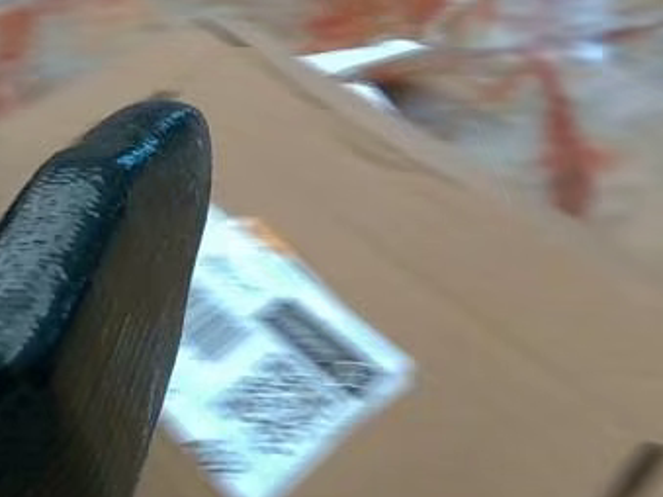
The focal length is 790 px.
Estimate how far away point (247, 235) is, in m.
0.225
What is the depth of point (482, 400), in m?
0.181
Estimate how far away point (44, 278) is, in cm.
6.1
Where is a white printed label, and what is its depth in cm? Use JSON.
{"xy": [280, 368], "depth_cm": 19.1}
